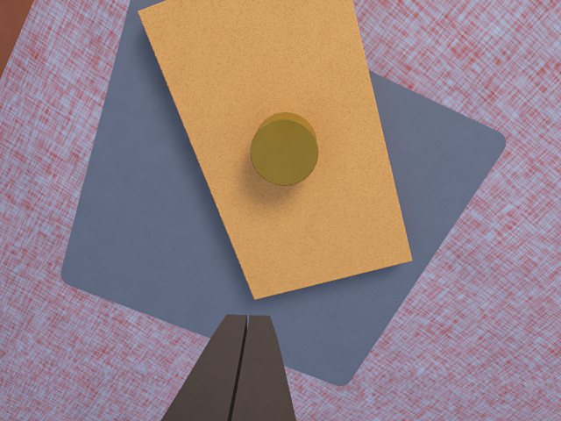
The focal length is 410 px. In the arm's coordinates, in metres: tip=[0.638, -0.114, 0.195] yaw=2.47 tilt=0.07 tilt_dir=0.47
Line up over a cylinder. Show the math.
Cylinder: at (284, 149)
Where the gripper would land: (279, 161)
Offset right in the picture ~ 0.003 m
Offset up in the picture ~ 0.009 m
Picture right, in the arm's axes = (cos(yaw), sin(yaw)) = (cos(2.47), sin(2.47)) = (-0.783, 0.622)
Picture up, in the arm's axes = (-sin(yaw), cos(yaw)) = (-0.622, -0.783)
Move = offset right * picture right + offset up * picture up = 0.003 * (-0.783, 0.622) + 0.009 * (-0.622, -0.783) = (-0.008, -0.005) m
New position = tip + move = (0.638, -0.114) + (-0.008, -0.005) = (0.630, -0.119) m
Length of the move = sqrt((-0.008)**2 + (-0.005)**2) = 0.009 m
Already lined up (within 0.02 m)? 0.009 < 0.02, so yes
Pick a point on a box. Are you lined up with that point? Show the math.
Box: at (259, 80)
Where the gripper would land: (279, 161)
Offset right in the picture ~ -0.018 m
Offset up in the picture ~ 0.055 m
Picture right, in the arm's axes = (cos(yaw), sin(yaw)) = (cos(2.47), sin(2.47)) = (-0.783, 0.622)
Picture up, in the arm's axes = (-sin(yaw), cos(yaw)) = (-0.622, -0.783)
Move = offset right * picture right + offset up * picture up = -0.018 * (-0.783, 0.622) + 0.055 * (-0.622, -0.783) = (-0.020, -0.054) m
New position = tip + move = (0.638, -0.114) + (-0.020, -0.054) = (0.618, -0.168) m
Length of the move = sqrt((-0.020)**2 + (-0.054)**2) = 0.058 m
Lined up (within 0.02 m)? 0.058 >= 0.02, so no
